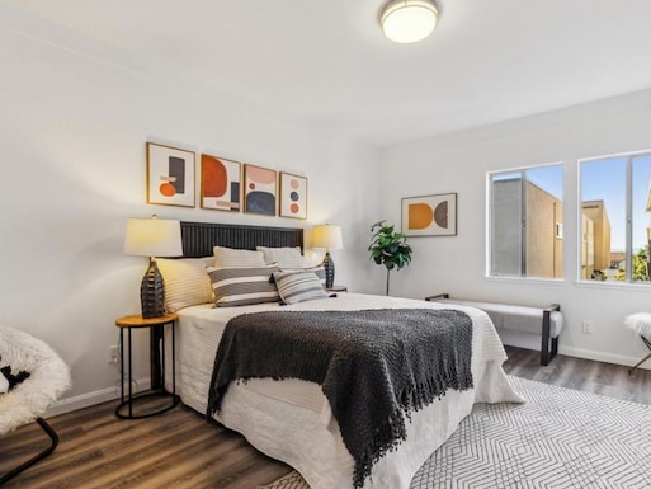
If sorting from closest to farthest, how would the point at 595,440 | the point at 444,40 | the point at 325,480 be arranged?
1. the point at 325,480
2. the point at 595,440
3. the point at 444,40

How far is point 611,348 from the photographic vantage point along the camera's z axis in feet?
11.2

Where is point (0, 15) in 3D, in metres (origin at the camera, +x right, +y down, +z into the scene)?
(-1.98, -1.40, 2.37)

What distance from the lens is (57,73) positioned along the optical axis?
260 centimetres

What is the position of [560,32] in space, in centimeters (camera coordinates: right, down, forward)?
(160, -144, 239)

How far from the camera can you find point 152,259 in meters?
2.75

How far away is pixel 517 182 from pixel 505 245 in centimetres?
77

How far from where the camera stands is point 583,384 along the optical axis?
2.90 m

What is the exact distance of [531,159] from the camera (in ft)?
13.0

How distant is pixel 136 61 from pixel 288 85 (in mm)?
1197

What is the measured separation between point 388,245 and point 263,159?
191 cm

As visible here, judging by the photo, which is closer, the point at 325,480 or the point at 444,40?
the point at 325,480

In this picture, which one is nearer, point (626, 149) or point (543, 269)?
point (626, 149)

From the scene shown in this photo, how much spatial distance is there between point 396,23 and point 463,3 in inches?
16.2

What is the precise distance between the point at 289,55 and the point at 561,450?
3.15 meters

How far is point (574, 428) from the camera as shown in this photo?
2160 mm

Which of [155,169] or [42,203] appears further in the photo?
[155,169]

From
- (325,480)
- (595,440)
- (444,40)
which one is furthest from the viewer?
(444,40)

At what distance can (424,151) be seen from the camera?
4.88 m

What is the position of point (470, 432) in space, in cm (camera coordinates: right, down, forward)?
(89, 115, 216)

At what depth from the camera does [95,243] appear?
2.75m

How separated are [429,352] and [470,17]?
6.83 feet

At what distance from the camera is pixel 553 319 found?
3.44m
